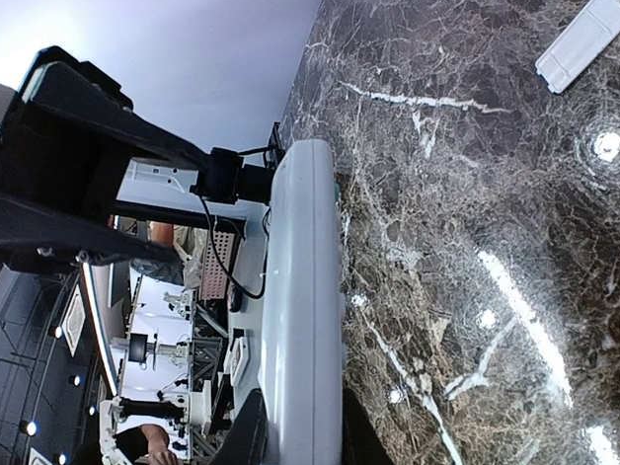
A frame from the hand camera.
Input: Looking at this photo, what's the depth of the spot at (328,377)? In cm, please. Just the number.
Output: 7.0
Input: Does the spot at (384,47) lie farther from the camera than the spot at (527,311)?
Output: Yes
Input: Which is nearer to the camera, would you say: the spot at (314,13) or the spot at (452,29)?
Output: spot at (452,29)
Input: Checking: how far is the spot at (456,357) from my camera right now? In cm, please. Just the number.
Output: 16.2
Input: Find the distance between the spot at (333,441) and the camera. In cm, please. Just the number.
Output: 6.2
Input: How much distance lies between the spot at (527,311) and the spot at (328,377), point to point? In cm, please. Just the number.
Output: 10.9
